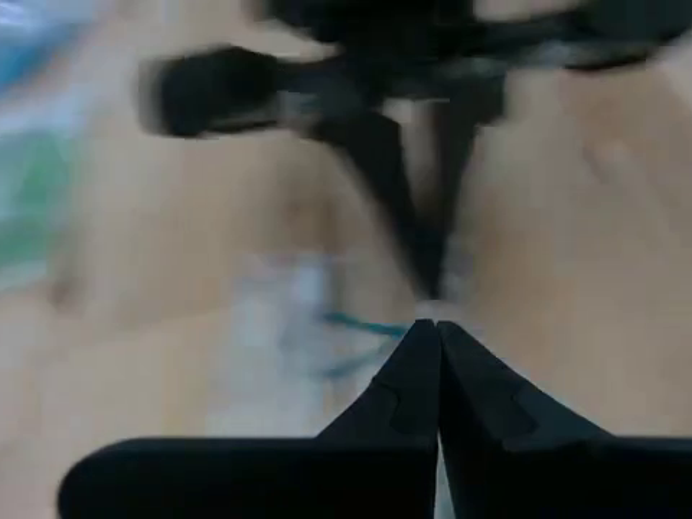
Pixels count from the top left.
The estimated depth of the spot at pixel (620, 159) from the camera is 20 cm.
The spot at pixel (446, 447) sits 8 cm from the camera.
Out of the spot at pixel (159, 137) and the spot at pixel (668, 77), closest to the camera is the spot at pixel (668, 77).
